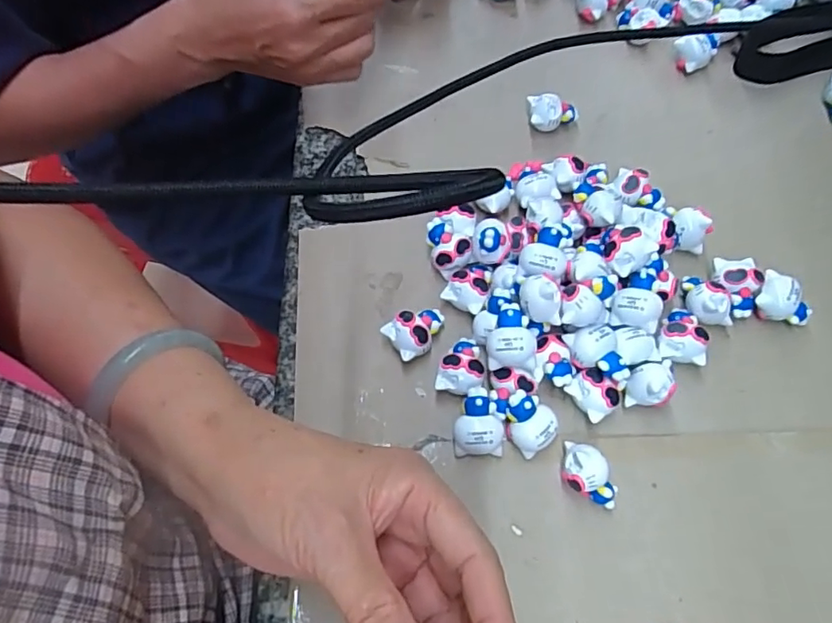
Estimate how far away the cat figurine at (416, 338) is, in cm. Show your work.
Edge pixels: (393, 347), (440, 312)
Physical size ≈ 3.3 cm
Apparent size = √((440 − 393)² + (347 − 312)²) = 59 px
Focal length ≈ 560 px
Distance = focal length × physical size / apparent size = 560 × 3.3 / 59 = 31.3 cm
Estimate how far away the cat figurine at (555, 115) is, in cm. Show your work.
Edge pixels: (527, 113), (578, 113)
Physical size ≈ 3.5 cm
Apparent size = 578 − 527 = 51 px
Distance = focal length × physical size / apparent size = 560 × 3.5 / 51 = 38.4 cm
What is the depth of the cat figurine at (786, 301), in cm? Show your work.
Edge pixels: (756, 310), (811, 310)
Physical size ≈ 3.2 cm
Apparent size = 811 − 756 = 55 px
Distance = focal length × physical size / apparent size = 560 × 3.2 / 55 = 32.6 cm
